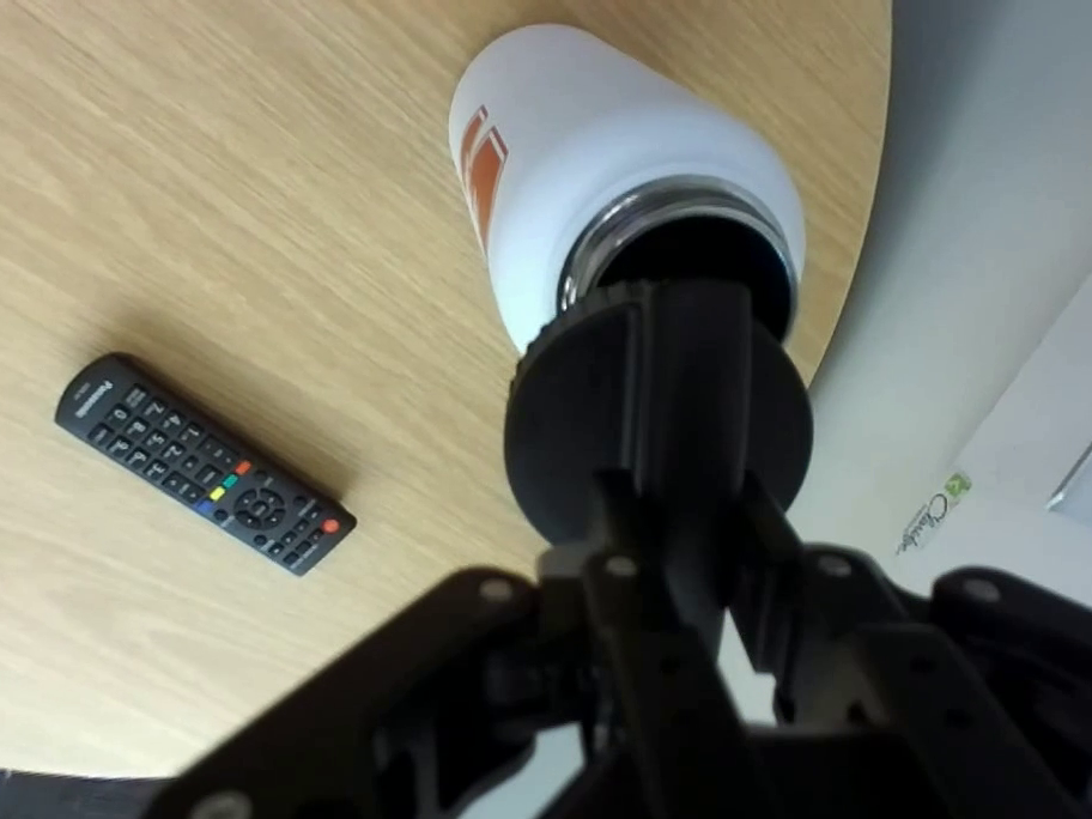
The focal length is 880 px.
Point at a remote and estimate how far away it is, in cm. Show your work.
Position in the image: (120, 411)
Opposite edges: (75, 378), (334, 545)
Size in pixels = √((334 - 75)² + (545 - 378)²) = 308 px
Real size ≈ 15.5 cm
Depth = focal length · real size / size in pixels = 880 · 15.5 / 308 = 44.3 cm
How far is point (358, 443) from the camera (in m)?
0.49
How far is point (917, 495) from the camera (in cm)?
41.4
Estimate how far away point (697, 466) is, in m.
0.15
